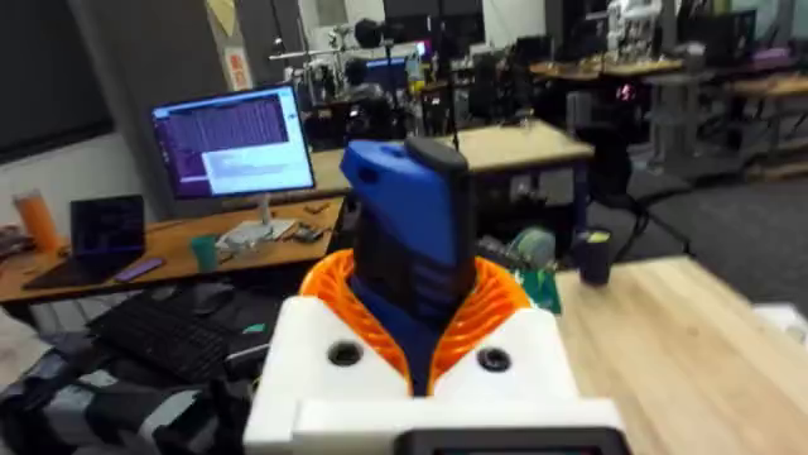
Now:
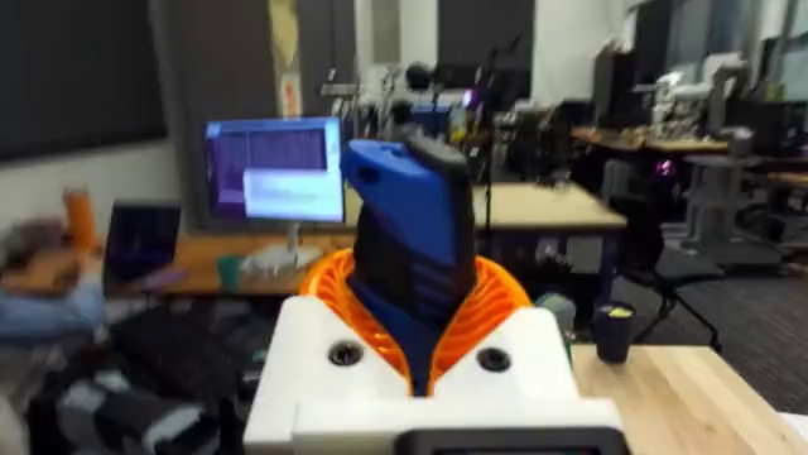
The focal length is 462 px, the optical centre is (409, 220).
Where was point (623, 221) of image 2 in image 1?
[590, 150]
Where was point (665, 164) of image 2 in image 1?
[625, 89]
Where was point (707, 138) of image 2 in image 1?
[662, 58]
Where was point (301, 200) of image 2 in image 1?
[266, 172]
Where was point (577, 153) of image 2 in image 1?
[538, 89]
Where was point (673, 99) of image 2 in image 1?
[625, 23]
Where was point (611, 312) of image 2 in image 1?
[590, 238]
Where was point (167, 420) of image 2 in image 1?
[161, 408]
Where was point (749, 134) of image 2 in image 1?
[702, 49]
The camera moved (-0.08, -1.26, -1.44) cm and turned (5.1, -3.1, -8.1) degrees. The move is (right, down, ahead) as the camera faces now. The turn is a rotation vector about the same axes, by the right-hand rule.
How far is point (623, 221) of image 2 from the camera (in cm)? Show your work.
Match in image 1: (590, 150)
Lens distortion: small
Without the rotation = (590, 150) rotated by (-5.1, 3.1, 8.1) degrees = (623, 219)
Disparity in y = 219 − 221 = -2 px, too small to triangulate
Depth by eye ≈ 223.2 cm
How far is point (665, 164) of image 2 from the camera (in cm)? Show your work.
Match in image 1: (625, 89)
Lens distortion: small
Without the rotation = (625, 89) rotated by (-5.1, 3.1, 8.1) degrees = (666, 163)
Disparity in x = 666 − 665 = 1 px, too small to triangulate
Depth by eye ≈ 469.1 cm
